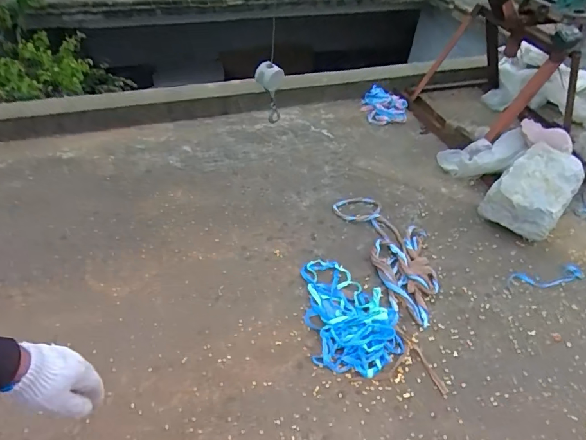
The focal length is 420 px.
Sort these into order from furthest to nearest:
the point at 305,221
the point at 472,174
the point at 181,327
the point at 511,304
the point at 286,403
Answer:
the point at 472,174 → the point at 305,221 → the point at 511,304 → the point at 181,327 → the point at 286,403

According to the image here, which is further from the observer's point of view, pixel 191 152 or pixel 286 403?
pixel 191 152

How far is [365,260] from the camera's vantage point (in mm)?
1810

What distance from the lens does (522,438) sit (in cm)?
130.6

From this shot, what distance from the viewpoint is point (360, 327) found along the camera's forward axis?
1498 millimetres

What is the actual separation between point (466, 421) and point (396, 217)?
96.4cm

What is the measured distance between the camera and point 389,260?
1.80m

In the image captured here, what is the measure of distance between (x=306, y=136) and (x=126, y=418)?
6.030ft

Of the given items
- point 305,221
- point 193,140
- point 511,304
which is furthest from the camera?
point 193,140

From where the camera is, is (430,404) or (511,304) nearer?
(430,404)

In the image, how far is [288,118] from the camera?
276.4 cm

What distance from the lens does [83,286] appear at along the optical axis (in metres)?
1.67

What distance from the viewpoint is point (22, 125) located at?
2.45m

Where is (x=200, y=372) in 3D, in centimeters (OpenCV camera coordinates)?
(-30.9, 50.5, 140.8)

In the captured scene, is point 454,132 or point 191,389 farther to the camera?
point 454,132

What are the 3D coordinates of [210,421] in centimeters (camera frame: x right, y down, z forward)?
(-25.1, 61.3, 128.8)

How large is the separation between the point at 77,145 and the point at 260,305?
5.105 feet

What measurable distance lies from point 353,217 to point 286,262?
454 mm

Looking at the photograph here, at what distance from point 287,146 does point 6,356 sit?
6.874ft

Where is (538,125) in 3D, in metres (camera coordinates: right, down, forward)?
(1.427, -0.552, 2.463)

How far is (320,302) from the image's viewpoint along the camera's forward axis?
1623 millimetres

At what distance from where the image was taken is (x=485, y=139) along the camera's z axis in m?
2.37

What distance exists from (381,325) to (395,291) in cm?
24.6
